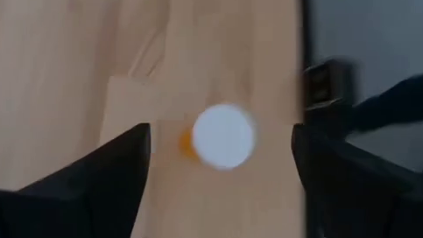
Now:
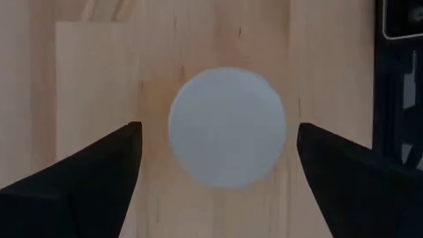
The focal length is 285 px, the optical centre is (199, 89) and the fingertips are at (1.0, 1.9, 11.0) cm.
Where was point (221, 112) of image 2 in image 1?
[222, 131]
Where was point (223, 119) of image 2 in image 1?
[223, 135]
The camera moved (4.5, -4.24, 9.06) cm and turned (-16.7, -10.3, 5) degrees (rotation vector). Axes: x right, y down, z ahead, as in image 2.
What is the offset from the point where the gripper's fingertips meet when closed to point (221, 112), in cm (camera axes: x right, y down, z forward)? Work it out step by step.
Match in image 1: (222, 131)
Lens distortion: small
Without the rotation = (222, 131) rotated by (16.7, 10.3, -5) degrees = (275, 43)
Parallax in y = 43 − 112 = -69 px
Pixels from centre = 43 − 89 = -46 px
Depth = (focal length × move down − pixels from centre × move ahead) / parallax = (285 × (-4.24) − (-46) × 9.06) / (-69) = (-1208.4 − (-416.76)) / (-69) = -791.64 / (-69) = 11.5 cm
Right of the camera = (x − centre x) × depth / focal length = (221 − 199) × 11.5 / 285 = 0.9 cm
Down from the camera = (y − centre y) × depth / focal length = (112 − 89) × 11.5 / 285 = 0.9 cm
Offset = (right, down, depth) − fingertips = (0.9, 0.9, 11.5) − (1.0, 1.9, 11.0) = (-0.1, -1.0, 0.5) cm
Would the fingertips close on that exact spot? maybe
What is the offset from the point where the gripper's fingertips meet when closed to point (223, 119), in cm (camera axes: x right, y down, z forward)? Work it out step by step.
Match in image 1: (223, 135)
Lens distortion: small
Without the rotation = (223, 135) rotated by (16.7, 10.3, -5) degrees = (276, 47)
Parallax in y = 47 − 119 = -72 px
Pixels from centre = 47 − 89 = -42 px
Depth = (focal length × move down − pixels from centre × move ahead) / parallax = (285 × (-4.24) − (-42) × 9.06) / (-72) = (-1208.4 − (-380.52)) / (-72) = -827.88 / (-72) = 11.5 cm
Right of the camera = (x − centre x) × depth / focal length = (223 − 199) × 11.5 / 285 = 1.0 cm
Down from the camera = (y − centre y) × depth / focal length = (119 − 89) × 11.5 / 285 = 1.2 cm
Offset = (right, down, depth) − fingertips = (1.0, 1.2, 11.5) − (1.0, 1.9, 11.0) = (0.0, -0.7, 0.5) cm
Would the fingertips close on that exact spot? maybe
